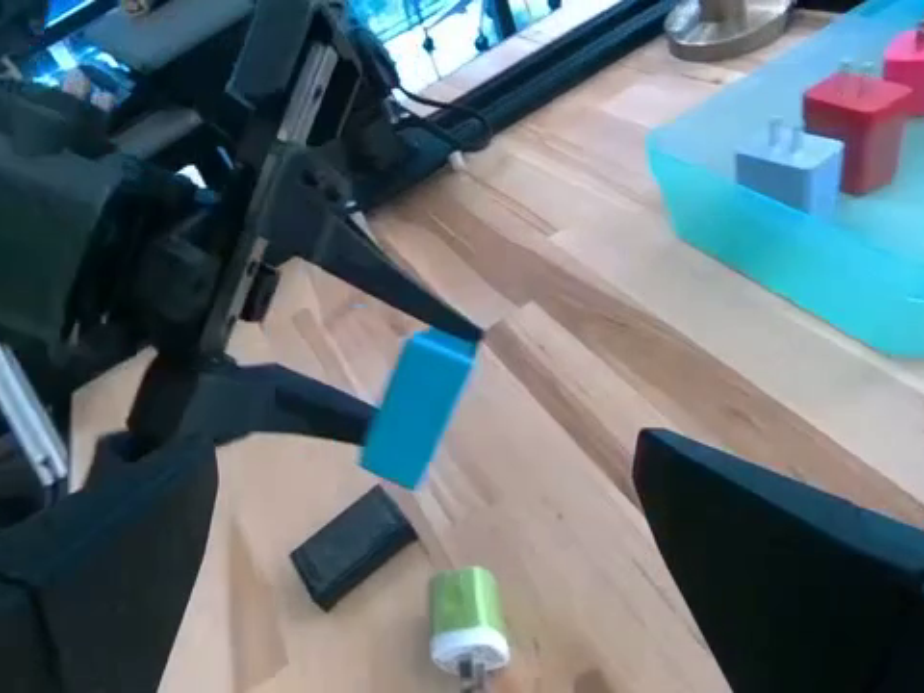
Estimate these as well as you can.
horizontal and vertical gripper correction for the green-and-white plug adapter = 3 centimetres to the right and 14 centimetres down.
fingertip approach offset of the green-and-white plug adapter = 12 centimetres.
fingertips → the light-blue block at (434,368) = 4 centimetres.
